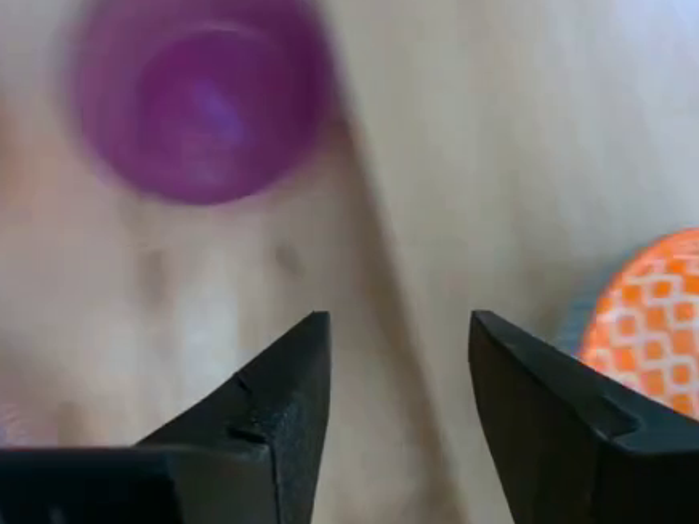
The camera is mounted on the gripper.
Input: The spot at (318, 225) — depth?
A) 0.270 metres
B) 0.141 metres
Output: A
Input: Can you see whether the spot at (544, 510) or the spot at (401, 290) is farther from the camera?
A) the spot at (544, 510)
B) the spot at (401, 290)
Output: B
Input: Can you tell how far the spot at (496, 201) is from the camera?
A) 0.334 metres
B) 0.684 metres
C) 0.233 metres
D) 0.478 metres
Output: C
